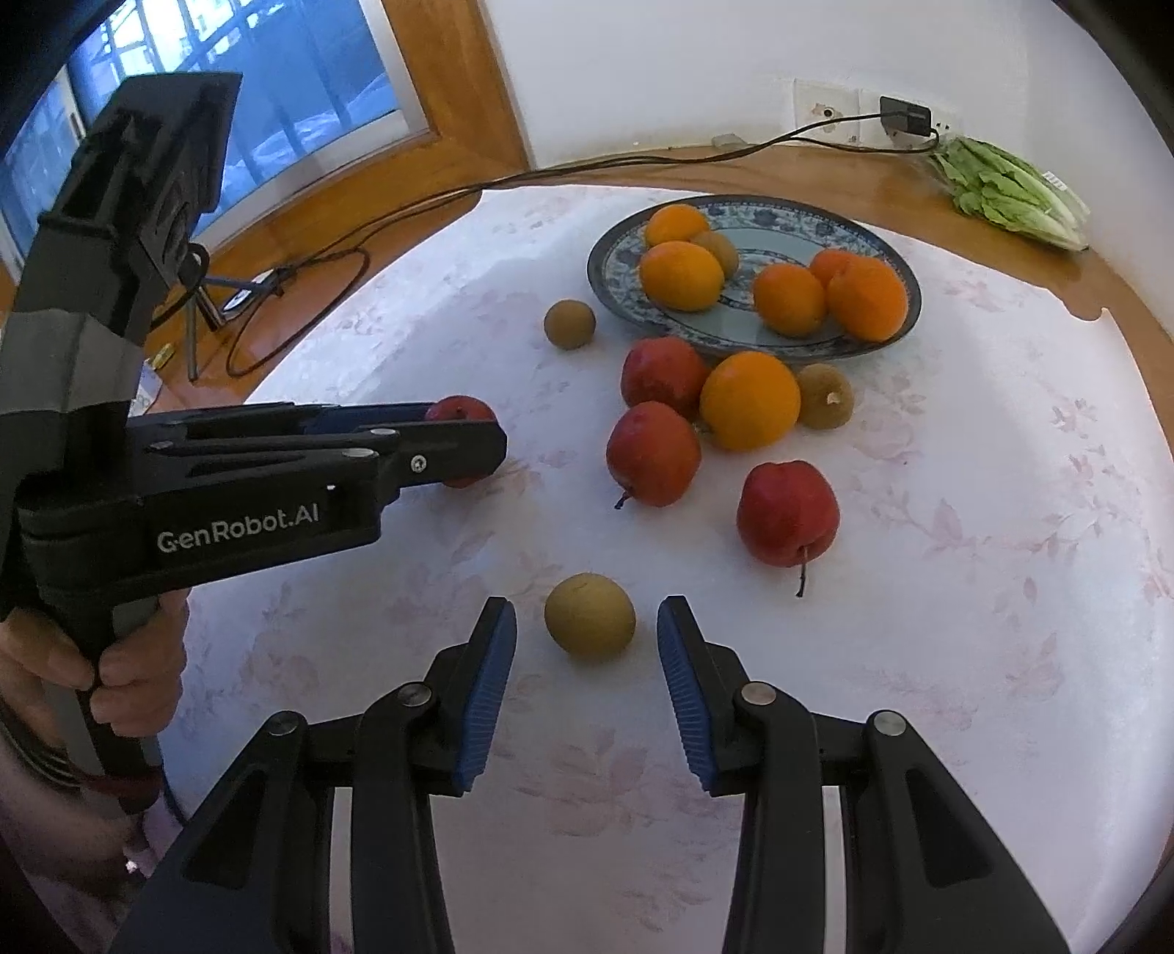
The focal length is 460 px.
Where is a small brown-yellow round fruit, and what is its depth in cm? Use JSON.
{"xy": [589, 613], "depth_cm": 11.7}
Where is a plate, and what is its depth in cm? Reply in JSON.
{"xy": [759, 247], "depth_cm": 22.6}
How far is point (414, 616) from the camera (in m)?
0.147
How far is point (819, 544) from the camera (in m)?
0.116
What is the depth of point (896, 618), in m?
0.114
